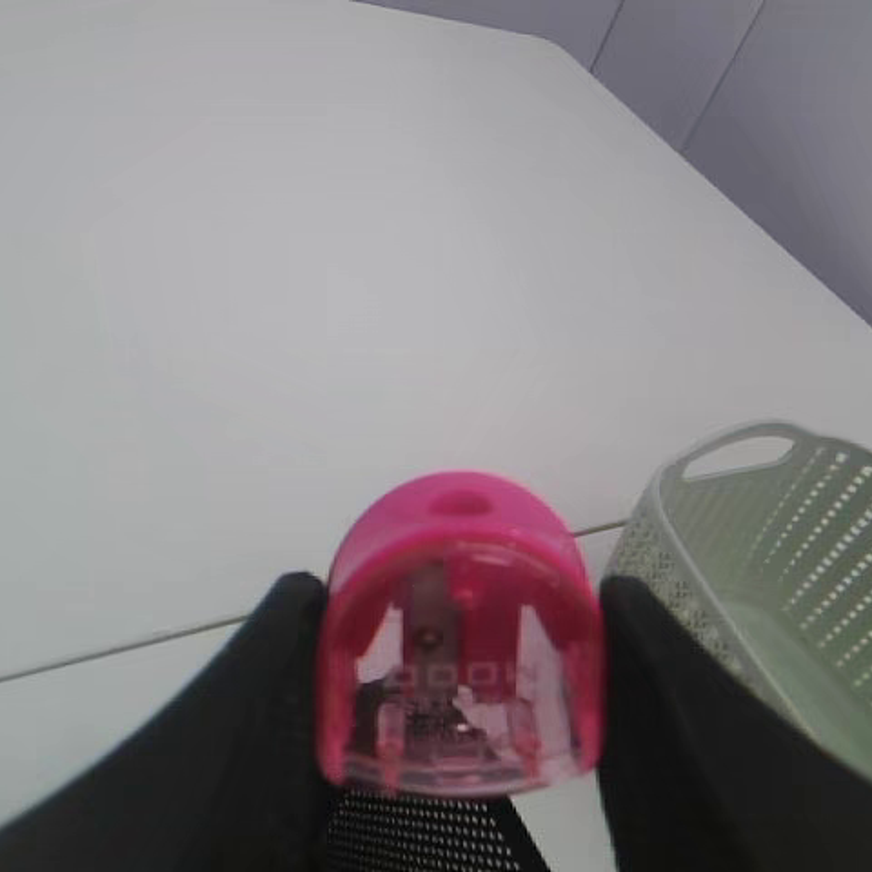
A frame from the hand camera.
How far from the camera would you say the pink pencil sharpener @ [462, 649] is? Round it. 11 centimetres
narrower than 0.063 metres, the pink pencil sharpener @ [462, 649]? yes
